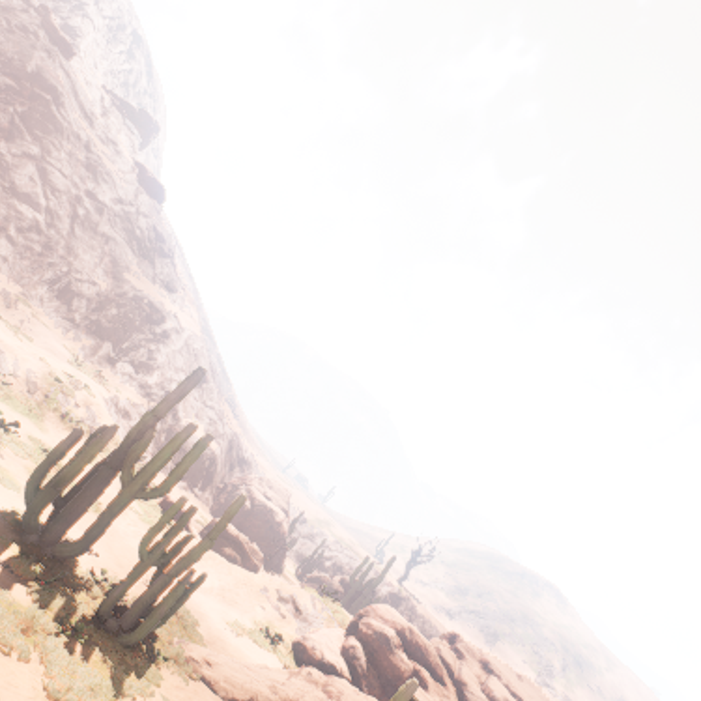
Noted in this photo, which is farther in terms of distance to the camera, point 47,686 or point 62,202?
point 62,202

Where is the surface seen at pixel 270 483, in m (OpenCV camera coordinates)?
(-6.32, 10.94, 52.15)

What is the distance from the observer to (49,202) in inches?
1781

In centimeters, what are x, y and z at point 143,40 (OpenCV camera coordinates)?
(-2672, -4111, 8110)

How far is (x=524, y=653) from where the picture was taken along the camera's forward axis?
68130mm

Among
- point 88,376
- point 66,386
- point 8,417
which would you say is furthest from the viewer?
point 88,376

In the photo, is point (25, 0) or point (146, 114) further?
point (146, 114)

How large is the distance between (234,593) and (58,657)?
14060 mm

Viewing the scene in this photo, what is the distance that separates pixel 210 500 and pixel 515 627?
145ft

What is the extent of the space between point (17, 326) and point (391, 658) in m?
27.8

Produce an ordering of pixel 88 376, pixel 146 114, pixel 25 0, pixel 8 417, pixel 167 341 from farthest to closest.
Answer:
pixel 146 114 → pixel 25 0 → pixel 167 341 → pixel 88 376 → pixel 8 417

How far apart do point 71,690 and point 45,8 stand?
6330 cm

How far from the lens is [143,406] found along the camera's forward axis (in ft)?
144

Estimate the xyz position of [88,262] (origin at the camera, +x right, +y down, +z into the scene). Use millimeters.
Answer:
(-18725, -6615, 46511)

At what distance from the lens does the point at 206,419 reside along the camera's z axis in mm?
52830

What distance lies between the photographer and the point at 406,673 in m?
22.6

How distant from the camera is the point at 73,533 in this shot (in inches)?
740

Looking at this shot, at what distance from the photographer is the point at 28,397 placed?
2731 cm

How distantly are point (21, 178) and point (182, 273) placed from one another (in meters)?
23.7

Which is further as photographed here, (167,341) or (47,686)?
(167,341)

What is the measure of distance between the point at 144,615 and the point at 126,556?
19.3ft

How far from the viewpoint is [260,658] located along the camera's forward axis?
819 inches

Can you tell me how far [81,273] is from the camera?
147 feet
